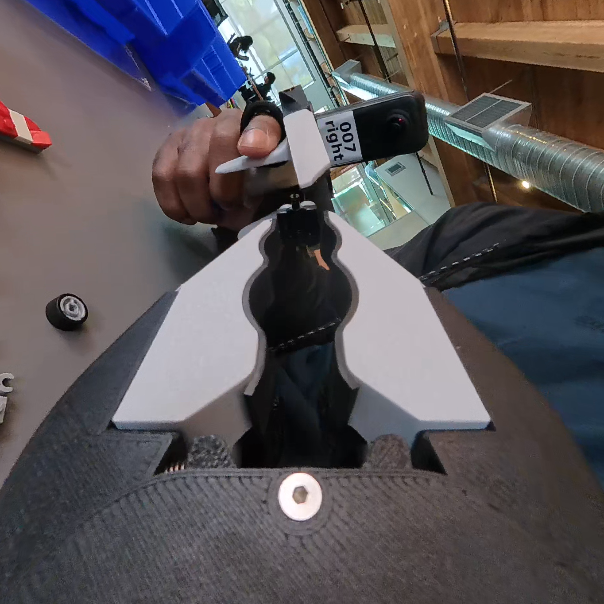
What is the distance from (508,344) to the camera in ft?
0.975

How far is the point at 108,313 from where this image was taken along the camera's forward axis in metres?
0.175

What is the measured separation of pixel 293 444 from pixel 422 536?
0.248m

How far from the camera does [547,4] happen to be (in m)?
2.843

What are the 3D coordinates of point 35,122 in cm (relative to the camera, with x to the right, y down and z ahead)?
(-15.0, -10.2, 18.7)

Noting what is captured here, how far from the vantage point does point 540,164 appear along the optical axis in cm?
269.7

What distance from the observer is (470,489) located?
0.059 metres

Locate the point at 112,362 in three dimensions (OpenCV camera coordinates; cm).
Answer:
(-4.0, 1.2, 7.7)

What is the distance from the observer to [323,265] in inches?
17.02

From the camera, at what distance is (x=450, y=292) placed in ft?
1.179

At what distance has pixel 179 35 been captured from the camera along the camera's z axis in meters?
0.404

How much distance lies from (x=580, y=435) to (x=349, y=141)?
263 mm

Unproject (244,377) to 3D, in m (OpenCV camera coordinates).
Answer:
(-0.012, 0.014, 0.074)

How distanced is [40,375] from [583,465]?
0.509 ft

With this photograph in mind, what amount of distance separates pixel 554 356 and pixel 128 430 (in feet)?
1.014

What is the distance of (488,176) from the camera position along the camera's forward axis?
4763mm

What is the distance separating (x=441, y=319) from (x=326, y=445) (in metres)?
0.223

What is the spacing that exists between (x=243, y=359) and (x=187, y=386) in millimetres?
12
